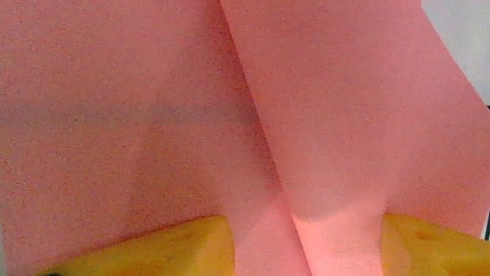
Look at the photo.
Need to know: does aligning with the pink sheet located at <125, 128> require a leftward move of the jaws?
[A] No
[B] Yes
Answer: B
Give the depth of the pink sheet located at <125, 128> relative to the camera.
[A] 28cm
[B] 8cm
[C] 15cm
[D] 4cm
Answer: B
